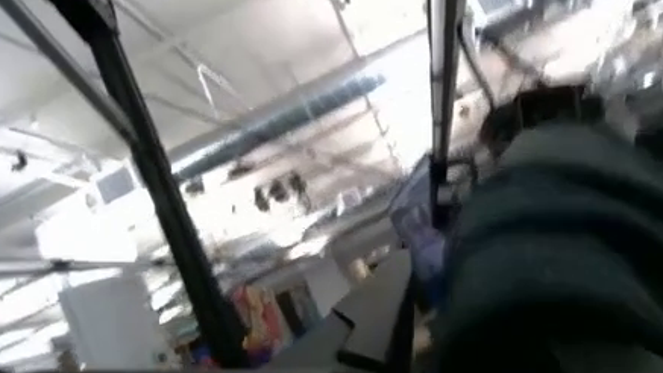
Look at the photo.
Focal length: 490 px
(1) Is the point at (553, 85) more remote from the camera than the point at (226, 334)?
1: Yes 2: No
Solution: 2: No
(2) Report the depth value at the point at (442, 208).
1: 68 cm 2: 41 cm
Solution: 2: 41 cm
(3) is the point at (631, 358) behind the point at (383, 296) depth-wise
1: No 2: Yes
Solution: 1: No
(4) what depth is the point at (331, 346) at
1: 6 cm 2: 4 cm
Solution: 1: 6 cm
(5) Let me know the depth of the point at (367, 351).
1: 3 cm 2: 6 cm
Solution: 2: 6 cm
